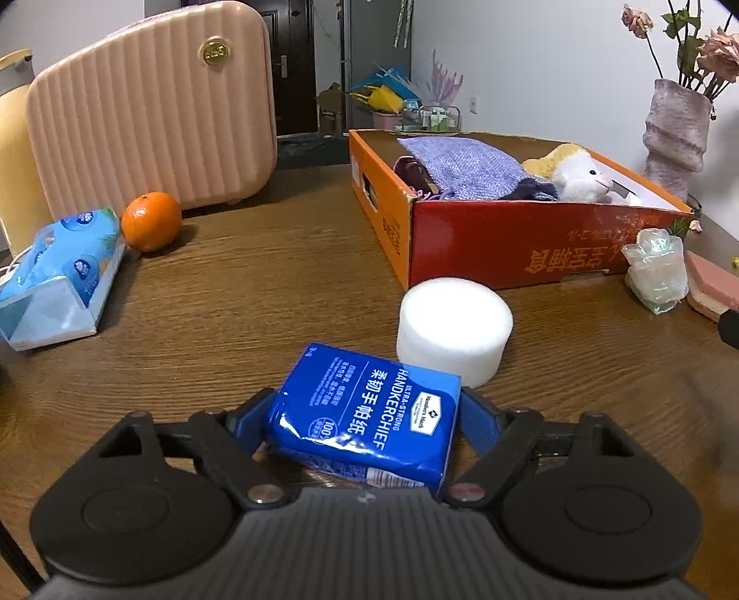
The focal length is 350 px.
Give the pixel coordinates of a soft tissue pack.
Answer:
(60,268)

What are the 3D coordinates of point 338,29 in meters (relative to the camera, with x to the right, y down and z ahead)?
(-0.369, -3.508, 3.283)

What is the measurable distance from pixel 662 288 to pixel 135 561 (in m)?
0.32

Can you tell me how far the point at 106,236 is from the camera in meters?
0.23

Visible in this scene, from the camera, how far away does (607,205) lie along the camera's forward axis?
199mm

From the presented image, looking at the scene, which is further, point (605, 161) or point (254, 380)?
point (605, 161)

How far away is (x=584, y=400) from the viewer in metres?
0.16

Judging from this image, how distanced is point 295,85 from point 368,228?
449.2 cm

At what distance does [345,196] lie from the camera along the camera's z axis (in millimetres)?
371

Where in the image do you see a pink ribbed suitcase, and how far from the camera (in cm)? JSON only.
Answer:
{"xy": [153, 106], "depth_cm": 25.5}

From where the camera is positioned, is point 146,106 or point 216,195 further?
point 216,195

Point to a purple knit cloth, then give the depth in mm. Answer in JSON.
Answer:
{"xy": [464, 169], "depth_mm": 215}

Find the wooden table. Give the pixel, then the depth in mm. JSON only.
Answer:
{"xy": [259, 286], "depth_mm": 244}

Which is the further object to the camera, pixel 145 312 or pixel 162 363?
pixel 145 312

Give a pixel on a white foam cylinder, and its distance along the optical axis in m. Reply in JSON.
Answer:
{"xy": [455, 330], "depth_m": 0.161}

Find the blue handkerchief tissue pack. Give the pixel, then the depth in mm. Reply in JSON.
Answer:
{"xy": [370, 416], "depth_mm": 124}

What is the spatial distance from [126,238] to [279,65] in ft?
14.76

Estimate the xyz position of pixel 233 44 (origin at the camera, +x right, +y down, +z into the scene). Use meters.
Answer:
(-0.128, -0.252, 0.239)

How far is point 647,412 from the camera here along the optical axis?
0.15 meters

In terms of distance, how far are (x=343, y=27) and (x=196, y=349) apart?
2.92 m

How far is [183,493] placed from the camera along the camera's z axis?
0.05 meters

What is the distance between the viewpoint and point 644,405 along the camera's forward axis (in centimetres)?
15.2

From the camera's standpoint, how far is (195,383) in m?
0.17
